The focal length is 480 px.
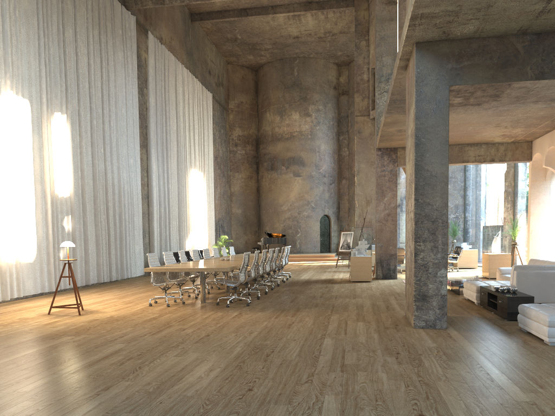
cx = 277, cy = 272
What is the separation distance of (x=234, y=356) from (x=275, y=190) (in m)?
23.8

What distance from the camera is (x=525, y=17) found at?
564cm

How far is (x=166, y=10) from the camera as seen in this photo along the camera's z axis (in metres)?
18.9

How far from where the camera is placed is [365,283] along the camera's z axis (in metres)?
13.2

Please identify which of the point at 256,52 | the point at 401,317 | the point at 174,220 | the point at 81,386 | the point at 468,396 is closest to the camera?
the point at 468,396

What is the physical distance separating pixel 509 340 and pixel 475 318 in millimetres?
1626

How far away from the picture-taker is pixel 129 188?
15396 mm

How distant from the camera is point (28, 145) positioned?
10.6 metres

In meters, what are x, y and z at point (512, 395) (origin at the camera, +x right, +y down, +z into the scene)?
(1.88, 0.98, 3.80)

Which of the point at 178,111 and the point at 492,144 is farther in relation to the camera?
the point at 178,111

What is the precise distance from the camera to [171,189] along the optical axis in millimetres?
18945

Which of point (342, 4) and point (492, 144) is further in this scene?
point (342, 4)

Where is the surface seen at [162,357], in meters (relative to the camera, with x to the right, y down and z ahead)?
(-1.26, 0.93, 5.21)

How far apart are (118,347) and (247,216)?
23.9m

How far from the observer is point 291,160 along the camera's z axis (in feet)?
90.8

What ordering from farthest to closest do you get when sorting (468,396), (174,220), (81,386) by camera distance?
(174,220) → (81,386) → (468,396)

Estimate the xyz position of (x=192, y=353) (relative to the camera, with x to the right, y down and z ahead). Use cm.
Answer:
(-95, 92, 534)

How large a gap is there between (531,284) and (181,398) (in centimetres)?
713

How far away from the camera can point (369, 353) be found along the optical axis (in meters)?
5.26

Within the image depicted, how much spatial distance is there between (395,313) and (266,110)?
23051mm

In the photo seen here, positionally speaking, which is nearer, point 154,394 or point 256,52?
point 154,394

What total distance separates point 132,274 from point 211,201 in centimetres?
960

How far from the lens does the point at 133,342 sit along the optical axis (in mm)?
5983
